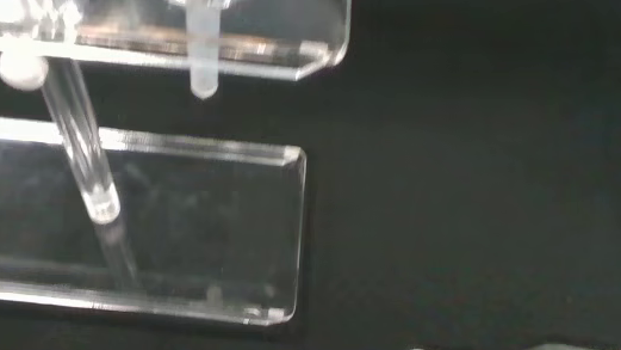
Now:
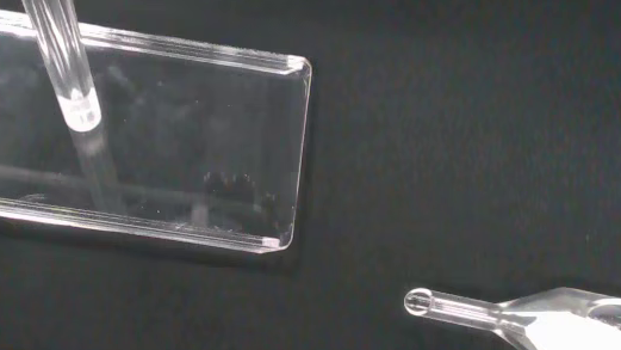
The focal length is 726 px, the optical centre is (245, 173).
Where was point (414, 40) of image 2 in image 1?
[396, 126]
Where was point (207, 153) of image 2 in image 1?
[216, 236]
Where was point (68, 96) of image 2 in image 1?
[91, 192]
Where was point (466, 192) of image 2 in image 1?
[453, 261]
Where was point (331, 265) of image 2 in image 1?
[333, 334]
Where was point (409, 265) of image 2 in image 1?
[404, 330]
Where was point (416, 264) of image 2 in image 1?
[411, 329]
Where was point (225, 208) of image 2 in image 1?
[234, 285]
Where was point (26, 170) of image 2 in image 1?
[55, 260]
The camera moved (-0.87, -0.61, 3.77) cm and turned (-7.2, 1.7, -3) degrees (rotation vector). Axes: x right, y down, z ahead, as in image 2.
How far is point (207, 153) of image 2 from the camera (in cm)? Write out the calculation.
Same point in image 1: (216, 236)
Lens distortion: small
Corrected for the turn = (216, 236) rotated by (7.2, -1.7, 3) degrees = (194, 142)
Shift in x = 194 - 207 = -13 px
Pixels from centre = 194 - 245 = -51 px
Depth = (focal length * move right - pixels from centre * move ahead) / shift = (726 * (-0.87) - (-51) * 3.77) / (-13) = (-631.62 - (-192.27)) / (-13) = -439.35 / (-13) = 33.8 cm
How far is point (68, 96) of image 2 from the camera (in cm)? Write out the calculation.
Same point in image 1: (91, 192)
Lens distortion: small
Corrected for the turn = (91, 192) rotated by (7.2, -1.7, 3) degrees = (69, 92)
Shift in y = 92 - 96 = -4 px, too small to triangulate
Estimated depth ≈ 29.7 cm
